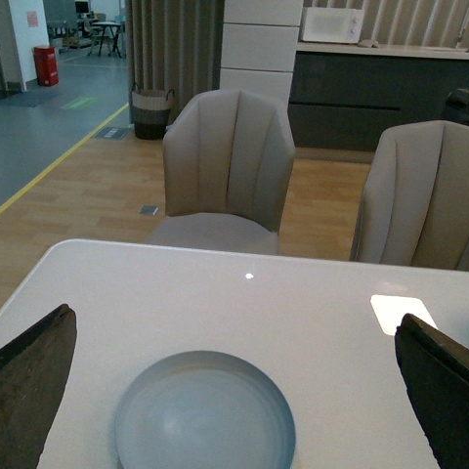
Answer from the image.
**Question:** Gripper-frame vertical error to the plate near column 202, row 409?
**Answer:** down: 347 mm

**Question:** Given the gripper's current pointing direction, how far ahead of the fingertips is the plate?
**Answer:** roughly 229 mm

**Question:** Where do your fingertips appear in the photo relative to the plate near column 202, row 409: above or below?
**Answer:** above

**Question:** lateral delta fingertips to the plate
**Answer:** left: 4 mm

